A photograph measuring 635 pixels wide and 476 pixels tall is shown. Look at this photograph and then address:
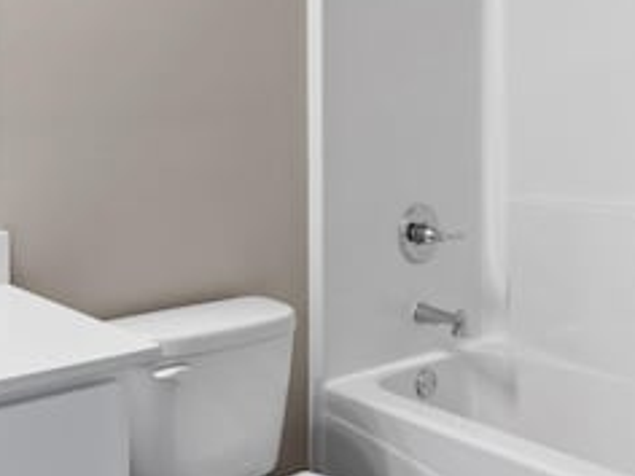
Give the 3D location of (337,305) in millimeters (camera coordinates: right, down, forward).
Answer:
(44, 163, 2226)

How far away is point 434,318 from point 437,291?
0.38 ft

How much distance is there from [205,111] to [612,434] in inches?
53.7

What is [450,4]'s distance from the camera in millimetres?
2438

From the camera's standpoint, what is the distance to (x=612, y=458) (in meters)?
2.36

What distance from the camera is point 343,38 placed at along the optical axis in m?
2.15

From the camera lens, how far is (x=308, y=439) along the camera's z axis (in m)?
2.26

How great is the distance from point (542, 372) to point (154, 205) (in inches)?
49.9

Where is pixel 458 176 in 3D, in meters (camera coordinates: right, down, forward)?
(0.41, -0.20, 2.54)

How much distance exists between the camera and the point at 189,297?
193cm

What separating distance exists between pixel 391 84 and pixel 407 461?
96 centimetres

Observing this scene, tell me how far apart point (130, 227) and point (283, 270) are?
1.56 ft

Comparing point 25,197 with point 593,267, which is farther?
point 593,267

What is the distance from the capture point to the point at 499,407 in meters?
2.55

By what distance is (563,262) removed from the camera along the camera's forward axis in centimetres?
245

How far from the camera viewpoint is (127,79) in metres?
1.74

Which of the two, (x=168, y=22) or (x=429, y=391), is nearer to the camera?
(x=168, y=22)

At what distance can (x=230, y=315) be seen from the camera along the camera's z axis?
182 cm

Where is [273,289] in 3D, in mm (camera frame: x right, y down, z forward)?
(-118, 118, 2121)

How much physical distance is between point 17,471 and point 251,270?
1037 millimetres
